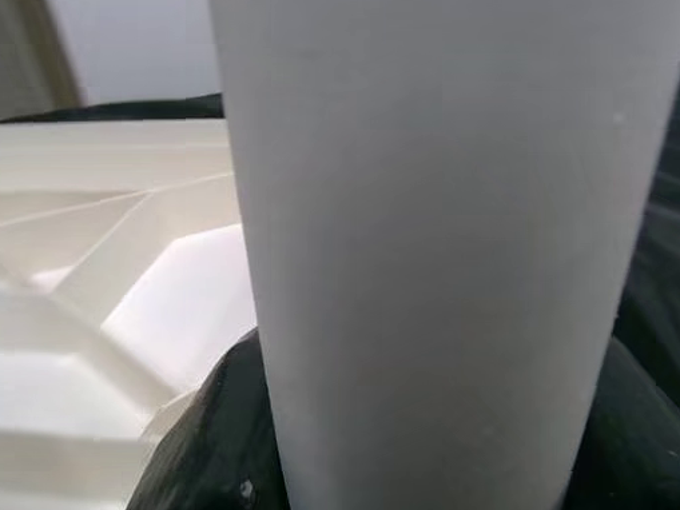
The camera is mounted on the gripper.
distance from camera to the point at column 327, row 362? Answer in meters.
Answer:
0.053 meters or so.
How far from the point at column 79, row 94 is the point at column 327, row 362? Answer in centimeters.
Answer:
Around 61.5 centimeters.
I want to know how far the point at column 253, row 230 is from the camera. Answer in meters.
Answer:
About 0.056 meters from the camera.
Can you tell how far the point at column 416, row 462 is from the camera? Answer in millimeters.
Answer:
53 millimeters, roughly.
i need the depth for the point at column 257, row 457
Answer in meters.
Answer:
It's 0.058 meters away.
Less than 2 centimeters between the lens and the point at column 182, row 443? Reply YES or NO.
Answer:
NO
